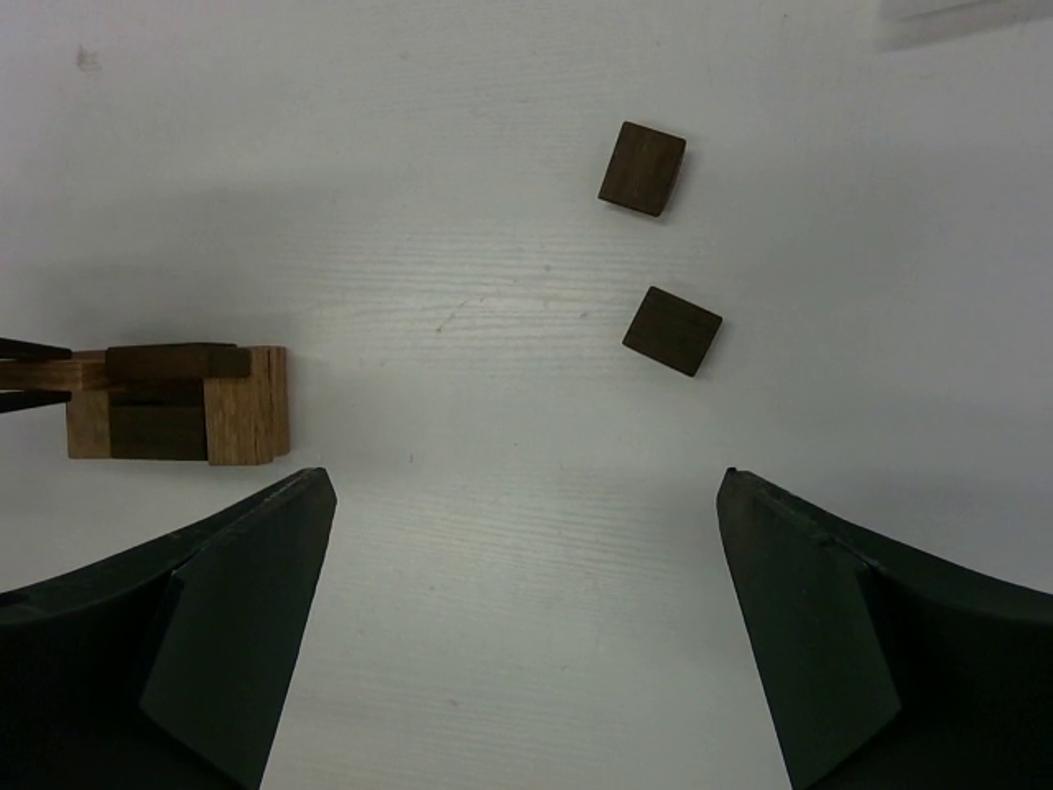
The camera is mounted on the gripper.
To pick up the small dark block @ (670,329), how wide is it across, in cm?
3.5 cm.
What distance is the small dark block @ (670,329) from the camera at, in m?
0.288 m.
